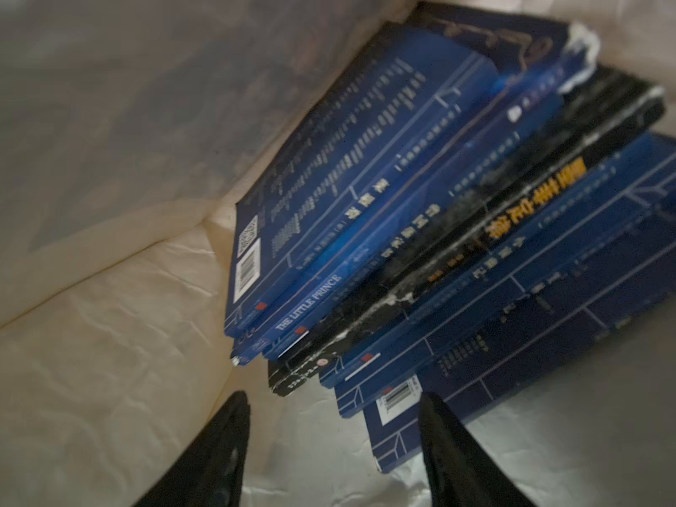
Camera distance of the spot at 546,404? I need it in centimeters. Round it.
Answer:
Somewhere near 13 cm.
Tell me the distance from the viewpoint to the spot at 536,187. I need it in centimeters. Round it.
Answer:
The camera is 11 cm from the spot at 536,187.
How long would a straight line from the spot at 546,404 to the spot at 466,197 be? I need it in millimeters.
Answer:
Roughly 93 mm in a straight line.
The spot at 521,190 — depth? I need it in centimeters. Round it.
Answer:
I'd estimate 11 cm.
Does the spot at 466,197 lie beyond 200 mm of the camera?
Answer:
no
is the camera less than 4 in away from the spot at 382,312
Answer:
no
